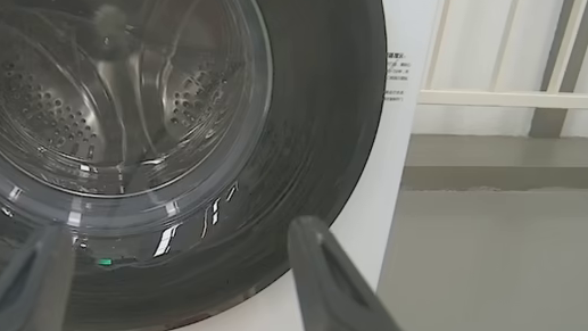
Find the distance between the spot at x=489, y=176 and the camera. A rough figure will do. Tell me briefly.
Its depth is about 162 cm.
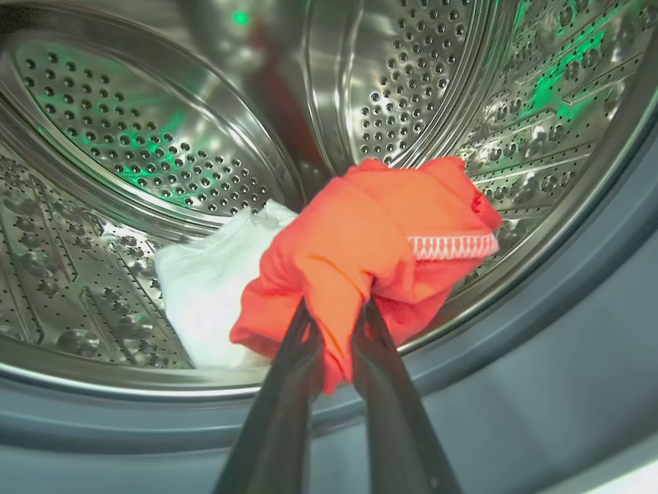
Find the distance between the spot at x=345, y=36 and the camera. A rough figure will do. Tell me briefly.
Its depth is about 33 cm.
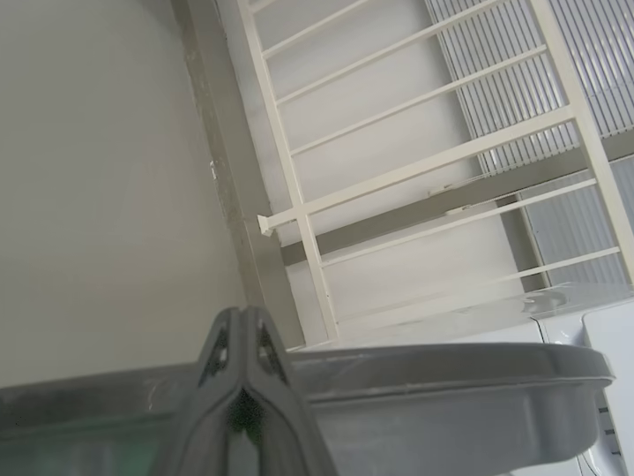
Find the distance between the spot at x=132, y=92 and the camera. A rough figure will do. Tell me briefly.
Its depth is about 118 cm.
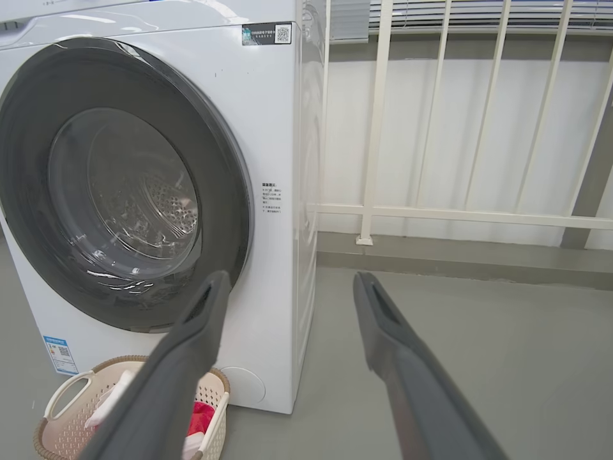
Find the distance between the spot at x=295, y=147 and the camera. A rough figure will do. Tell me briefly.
Its depth is about 47 cm.
